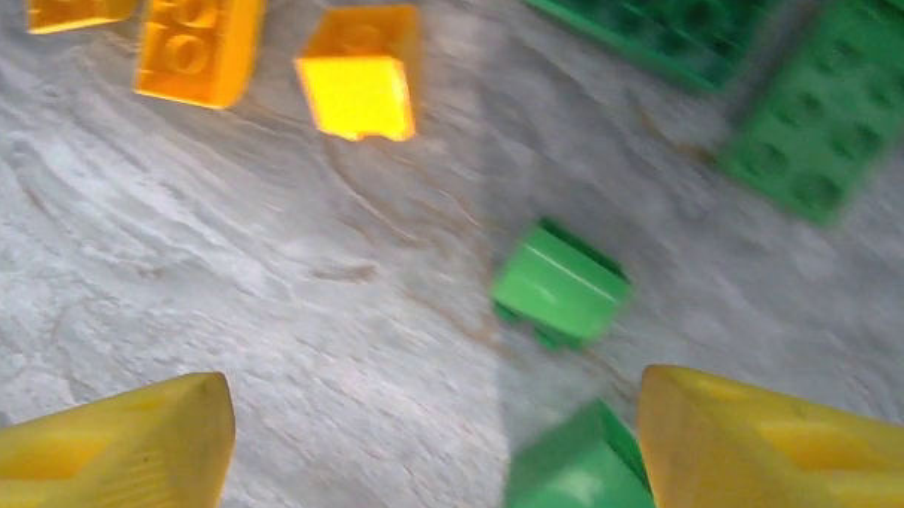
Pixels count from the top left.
Moving the yellow brick at (359, 64) horizontally to reach the small green block at (578, 481): right or left?
1: left 2: right
2
Would a person carrying the small green plastic brick at (681, 9) over to the yellow brick at (359, 64) have to move it toward the right or the left side of the photo?
1: left 2: right
1
Advancing 5 inches: do the gripper fingertips pass the small green plastic brick at (681, 9)?
1: No 2: Yes
2
Taking the small green block at (578, 481) as the starting point, is the yellow brick at (359, 64) up or down in the frame?
1: down 2: up
2
Toward the small green block at (578, 481) in the image: is the small green plastic brick at (681, 9) moved up or down?
1: up 2: down
2
